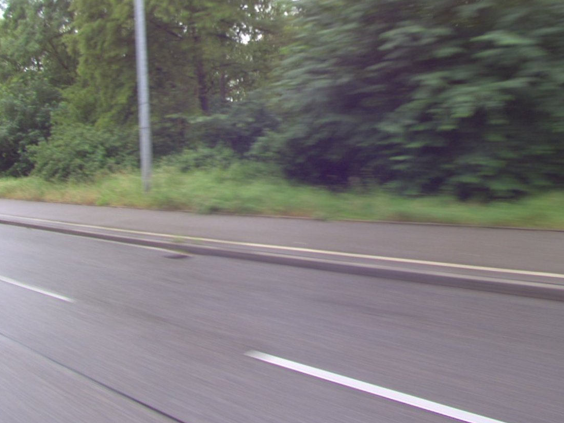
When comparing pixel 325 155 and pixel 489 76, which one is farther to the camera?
pixel 325 155

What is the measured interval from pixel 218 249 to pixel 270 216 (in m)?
3.22

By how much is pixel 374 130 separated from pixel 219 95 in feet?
127

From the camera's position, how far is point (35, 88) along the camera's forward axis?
2783 centimetres

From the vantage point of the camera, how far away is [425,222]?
9749 mm

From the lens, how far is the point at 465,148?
1077 centimetres

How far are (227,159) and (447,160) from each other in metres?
8.97

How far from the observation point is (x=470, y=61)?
35.2ft

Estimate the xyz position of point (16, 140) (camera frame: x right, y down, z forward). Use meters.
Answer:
(-14.34, -3.73, 26.71)

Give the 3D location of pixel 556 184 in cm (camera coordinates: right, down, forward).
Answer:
(523, -52, 1025)

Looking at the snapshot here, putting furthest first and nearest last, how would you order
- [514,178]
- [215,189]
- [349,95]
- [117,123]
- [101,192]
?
[117,123]
[101,192]
[215,189]
[349,95]
[514,178]

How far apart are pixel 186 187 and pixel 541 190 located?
35.1ft

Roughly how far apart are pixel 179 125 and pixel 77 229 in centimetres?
978

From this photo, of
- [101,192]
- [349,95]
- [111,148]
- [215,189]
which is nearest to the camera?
[349,95]

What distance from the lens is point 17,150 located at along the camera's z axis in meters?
27.4

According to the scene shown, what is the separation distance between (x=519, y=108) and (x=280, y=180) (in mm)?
7138

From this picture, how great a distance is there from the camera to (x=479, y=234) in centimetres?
866

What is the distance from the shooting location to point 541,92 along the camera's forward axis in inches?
368

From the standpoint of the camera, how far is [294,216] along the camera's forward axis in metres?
11.8

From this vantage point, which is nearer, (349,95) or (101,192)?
(349,95)

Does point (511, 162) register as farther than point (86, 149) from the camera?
No

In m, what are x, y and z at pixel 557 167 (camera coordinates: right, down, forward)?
(5.10, -0.81, 9.94)

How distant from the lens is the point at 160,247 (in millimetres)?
9617
